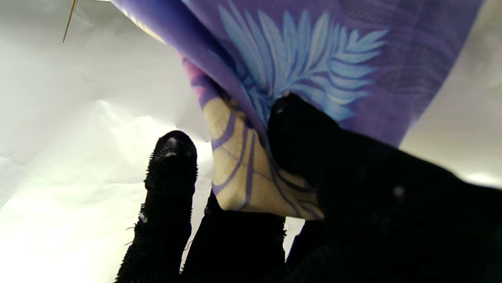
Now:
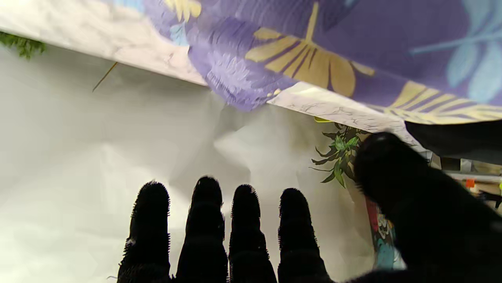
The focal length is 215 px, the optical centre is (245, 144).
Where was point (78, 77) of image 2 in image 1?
[39, 29]
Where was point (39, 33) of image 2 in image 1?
out of view
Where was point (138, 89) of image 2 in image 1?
[111, 28]
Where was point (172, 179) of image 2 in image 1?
[178, 123]
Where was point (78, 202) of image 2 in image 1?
[97, 159]
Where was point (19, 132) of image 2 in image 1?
[10, 106]
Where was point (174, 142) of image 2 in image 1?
[169, 83]
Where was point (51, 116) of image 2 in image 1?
[33, 82]
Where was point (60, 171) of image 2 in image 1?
[68, 135]
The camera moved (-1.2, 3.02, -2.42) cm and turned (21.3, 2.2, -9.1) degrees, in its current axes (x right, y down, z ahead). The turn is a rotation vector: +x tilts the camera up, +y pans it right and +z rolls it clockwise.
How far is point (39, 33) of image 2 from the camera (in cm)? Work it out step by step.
Same point in image 1: out of view, so can't triangulate
Estimated depth ≈ 38.7 cm
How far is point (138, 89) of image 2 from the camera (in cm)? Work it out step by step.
Same point in image 1: (111, 28)
Lens distortion: small
With the camera's turn undone = (111, 28) rotated by (-21.3, -2.2, 9.1) degrees = (130, 98)
Shift in y = 98 - 89 = 9 px, too small to triangulate
Estimated depth ≈ 59.1 cm
